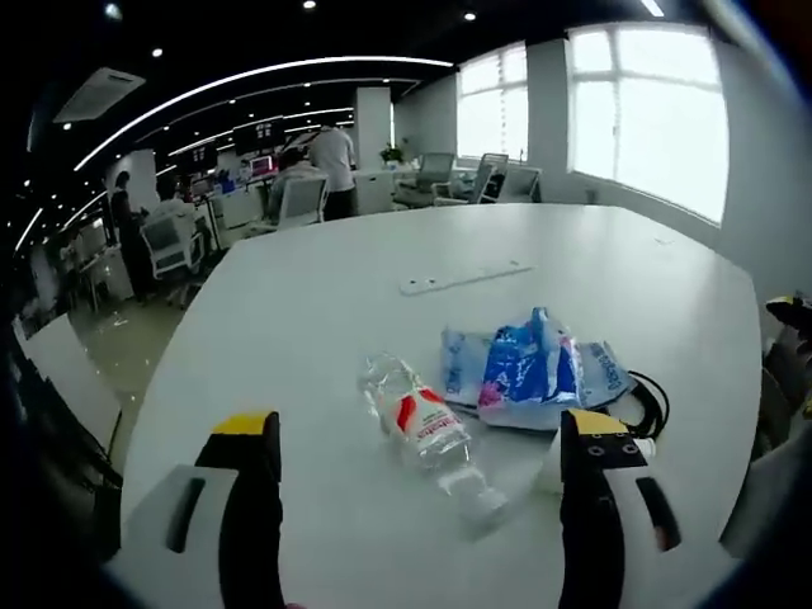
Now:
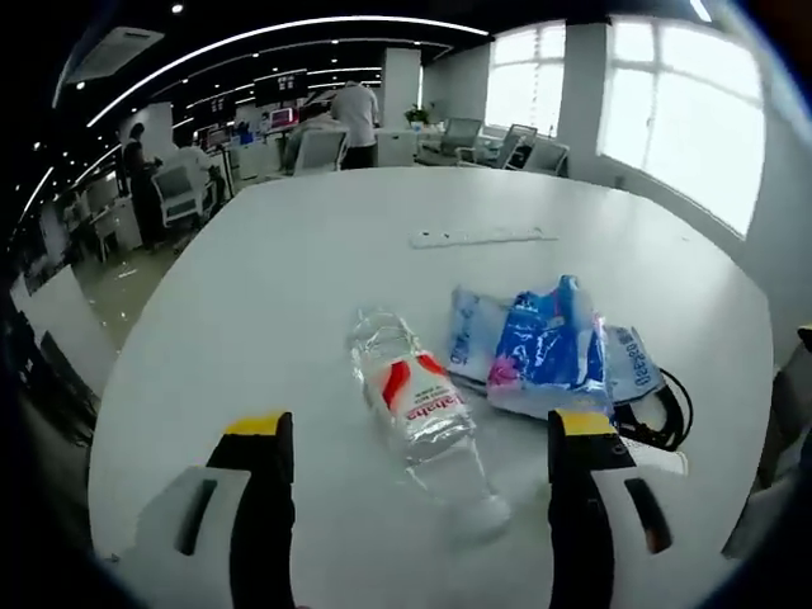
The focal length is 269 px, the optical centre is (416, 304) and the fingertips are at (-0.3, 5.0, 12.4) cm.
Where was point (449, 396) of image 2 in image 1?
[448, 418]
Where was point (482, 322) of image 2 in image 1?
[469, 356]
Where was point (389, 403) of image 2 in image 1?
[404, 428]
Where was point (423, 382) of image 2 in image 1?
[426, 410]
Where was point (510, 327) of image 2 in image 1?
[493, 358]
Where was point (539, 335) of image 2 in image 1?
[518, 362]
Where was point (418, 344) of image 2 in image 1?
[419, 381]
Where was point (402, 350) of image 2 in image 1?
[407, 387]
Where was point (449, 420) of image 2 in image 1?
[450, 436]
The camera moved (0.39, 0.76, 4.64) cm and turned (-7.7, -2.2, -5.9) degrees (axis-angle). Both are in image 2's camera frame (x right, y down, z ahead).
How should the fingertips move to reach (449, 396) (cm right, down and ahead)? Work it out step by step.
In image 1: (448, 418)
Lens distortion: too large to triangulate
Estimated depth ≈ 14.1 cm
Right of the camera ≈ 1.9 cm
Down from the camera ≈ 5.1 cm
Offset = (right, down, depth) - fingertips = (1.9, 5.1, 14.1) - (-0.3, 5.0, 12.4) = (2.2, 0.1, 1.7) cm
Would the fingertips close on that exact spot? no
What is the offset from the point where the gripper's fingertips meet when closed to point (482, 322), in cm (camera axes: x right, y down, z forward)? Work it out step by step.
In image 1: (469, 356)
Lens distortion: small
Without the rotation = (469, 356) rotated by (7.7, 2.2, 5.9) degrees = (475, 325)
Shift in x = 475 - 482 = -7 px, too small to triangulate
Estimated depth ≈ 24.1 cm
Right of the camera ≈ 6.1 cm
Down from the camera ≈ 1.7 cm
Offset = (right, down, depth) - fingertips = (6.1, 1.7, 24.1) - (-0.3, 5.0, 12.4) = (6.4, -3.3, 11.7) cm
Would the fingertips close on that exact spot? no
